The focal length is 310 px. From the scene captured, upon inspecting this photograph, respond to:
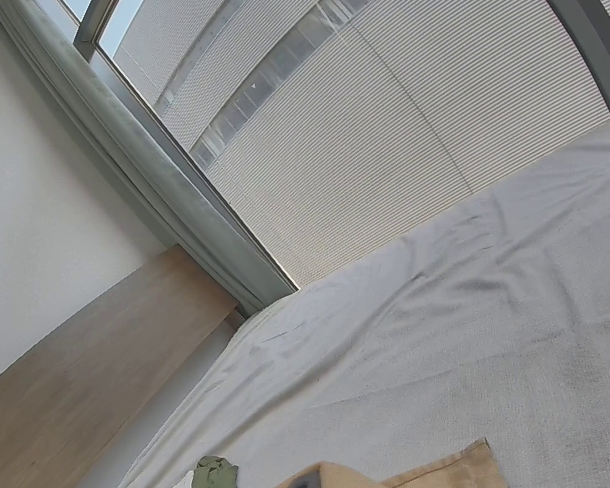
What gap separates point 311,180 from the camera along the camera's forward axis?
1.19 meters

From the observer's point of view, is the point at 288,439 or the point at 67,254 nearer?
the point at 288,439

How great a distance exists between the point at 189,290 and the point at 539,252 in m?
1.24

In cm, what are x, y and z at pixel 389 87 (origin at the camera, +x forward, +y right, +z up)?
(96.4, 26.1, 50.7)

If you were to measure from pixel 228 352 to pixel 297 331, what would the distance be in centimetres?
44.1

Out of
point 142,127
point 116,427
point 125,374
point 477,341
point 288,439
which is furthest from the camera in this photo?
point 142,127

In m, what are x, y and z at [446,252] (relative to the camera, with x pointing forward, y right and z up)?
(0.603, 0.284, -0.010)

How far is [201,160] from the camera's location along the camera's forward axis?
136.7 cm

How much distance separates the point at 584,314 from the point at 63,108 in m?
1.88

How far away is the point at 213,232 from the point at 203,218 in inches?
2.70

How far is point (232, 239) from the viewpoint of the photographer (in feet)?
4.18

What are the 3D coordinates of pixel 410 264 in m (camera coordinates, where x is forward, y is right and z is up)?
(0.686, 0.235, -0.042)

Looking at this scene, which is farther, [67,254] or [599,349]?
[67,254]

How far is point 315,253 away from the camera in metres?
1.28

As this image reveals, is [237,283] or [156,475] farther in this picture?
[237,283]

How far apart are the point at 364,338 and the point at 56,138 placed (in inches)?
64.50

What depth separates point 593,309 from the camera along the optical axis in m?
0.24

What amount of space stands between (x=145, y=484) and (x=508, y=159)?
1334mm

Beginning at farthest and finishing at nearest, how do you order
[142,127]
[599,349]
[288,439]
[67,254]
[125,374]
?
[142,127] → [67,254] → [125,374] → [288,439] → [599,349]

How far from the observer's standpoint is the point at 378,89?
0.98m

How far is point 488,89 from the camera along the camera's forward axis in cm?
84.0

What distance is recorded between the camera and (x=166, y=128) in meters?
1.37

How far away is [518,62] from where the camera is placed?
0.78 metres
